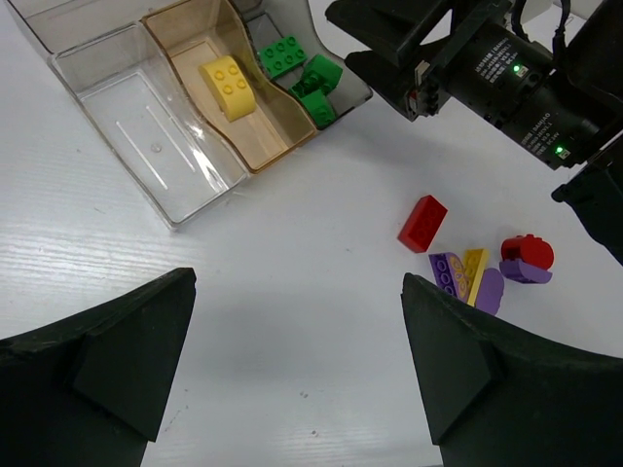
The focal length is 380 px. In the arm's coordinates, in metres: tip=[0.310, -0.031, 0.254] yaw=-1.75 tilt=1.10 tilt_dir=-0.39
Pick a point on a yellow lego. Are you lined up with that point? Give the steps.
Yellow lego: at (230, 86)
Where the gripper would land if lowered vertically: (210, 293)
Gap right in the picture: about 0.003 m
Gap up in the picture: about 0.201 m
Picture right, in the arm's axes = (cos(yaw), sin(yaw)) = (cos(-1.75), sin(-1.75)) = (-0.178, -0.984)
Picture up, in the arm's axes = (-sin(yaw), cos(yaw)) = (0.984, -0.178)
Move = gap right * picture right + gap up * picture up = 0.003 * (-0.178, -0.984) + 0.201 * (0.984, -0.178) = (0.197, -0.039) m
Target = tip + move = (0.310, -0.031) + (0.197, -0.039) = (0.507, -0.070) m
Distance to move = sqrt(0.197^2 + (-0.039)^2) = 0.201 m
Lined up (within 0.02 m)? 0.201 >= 0.02, so no
